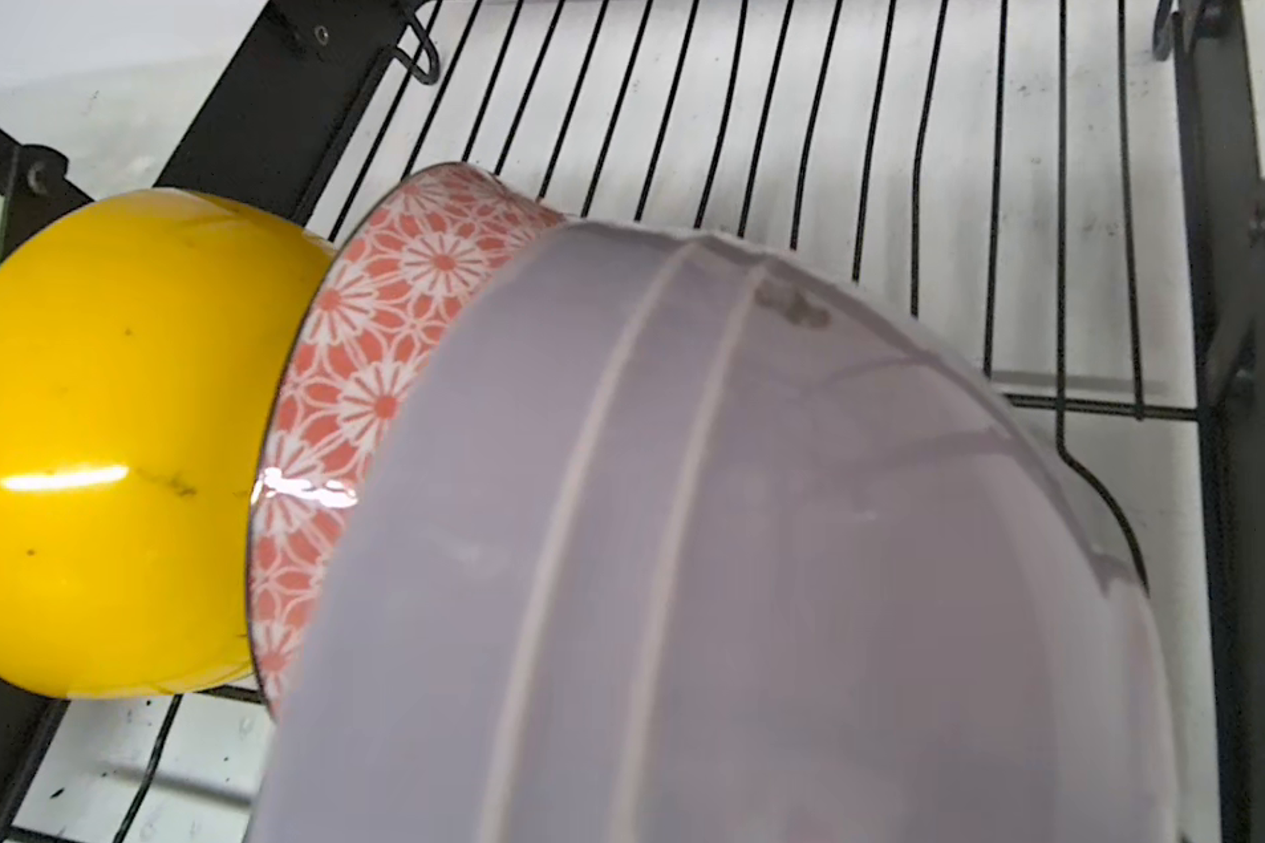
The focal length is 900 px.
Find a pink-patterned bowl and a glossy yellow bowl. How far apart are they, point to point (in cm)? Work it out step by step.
Pink-patterned bowl: at (454, 221), depth: about 16.2 cm
Glossy yellow bowl: at (109, 371), depth: about 16.9 cm
Offset across the image: about 7.3 cm
Depth offset = 16.9 - 16.2 = 0.7 cm
Distance = sqrt(offset across the image^2 + depth offset^2) = sqrt(7.3^2 + 0.7^2) = 7.3 cm
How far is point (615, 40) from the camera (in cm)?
33.2
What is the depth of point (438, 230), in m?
0.159
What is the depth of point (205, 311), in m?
0.180
